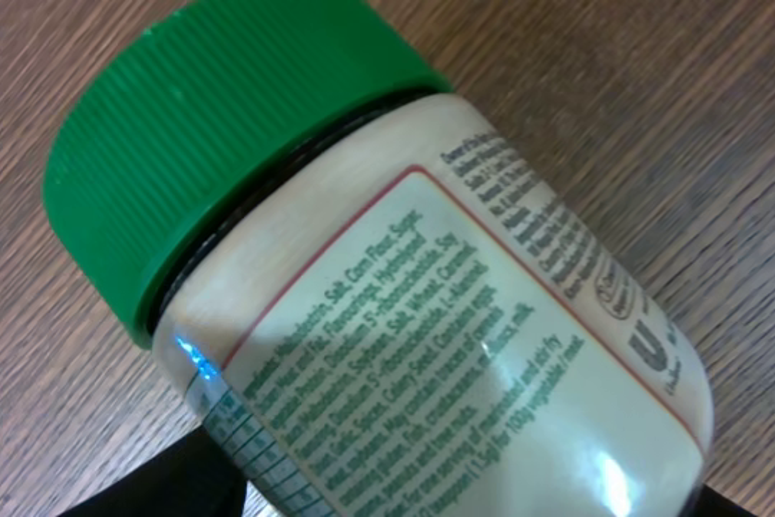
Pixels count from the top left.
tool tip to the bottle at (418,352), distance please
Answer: 0.046 meters, roughly.
